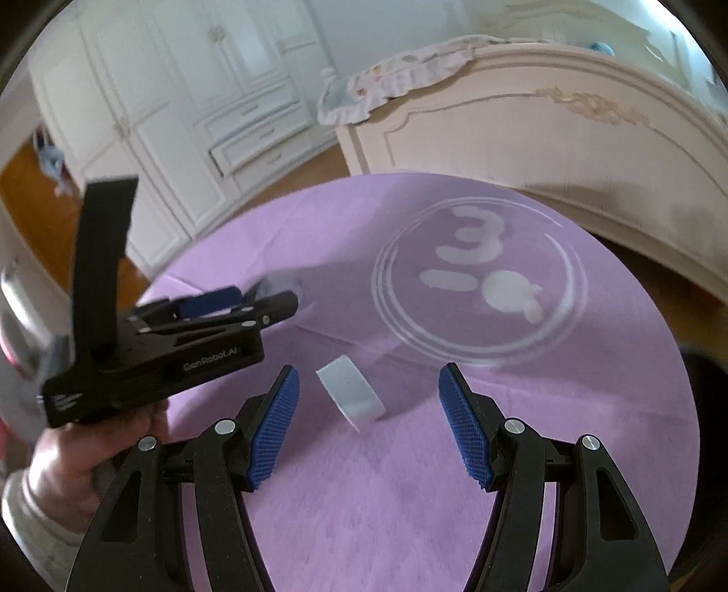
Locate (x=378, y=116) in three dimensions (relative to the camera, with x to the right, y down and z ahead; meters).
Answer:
(0.049, -0.685, 0.873)

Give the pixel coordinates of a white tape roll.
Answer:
(350,396)

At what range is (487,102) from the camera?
60.4 centimetres

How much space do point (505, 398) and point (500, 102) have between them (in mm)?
824

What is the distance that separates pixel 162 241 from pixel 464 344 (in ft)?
6.823

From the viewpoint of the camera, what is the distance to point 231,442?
0.070 m

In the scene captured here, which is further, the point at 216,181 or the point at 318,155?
the point at 318,155

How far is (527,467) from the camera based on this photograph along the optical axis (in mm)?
56

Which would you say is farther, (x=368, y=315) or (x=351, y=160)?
(x=351, y=160)

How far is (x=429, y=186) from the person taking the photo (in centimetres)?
25.5

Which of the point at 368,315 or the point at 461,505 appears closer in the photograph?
the point at 461,505

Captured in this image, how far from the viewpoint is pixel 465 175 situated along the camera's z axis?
885 mm

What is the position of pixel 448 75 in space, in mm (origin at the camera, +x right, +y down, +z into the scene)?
(231, -632, 569)

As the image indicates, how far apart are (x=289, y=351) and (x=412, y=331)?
84 mm

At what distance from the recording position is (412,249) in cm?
21.1

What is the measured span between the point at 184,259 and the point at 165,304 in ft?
0.608

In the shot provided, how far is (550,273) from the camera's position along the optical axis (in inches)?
6.11

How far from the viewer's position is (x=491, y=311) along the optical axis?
15.8 centimetres
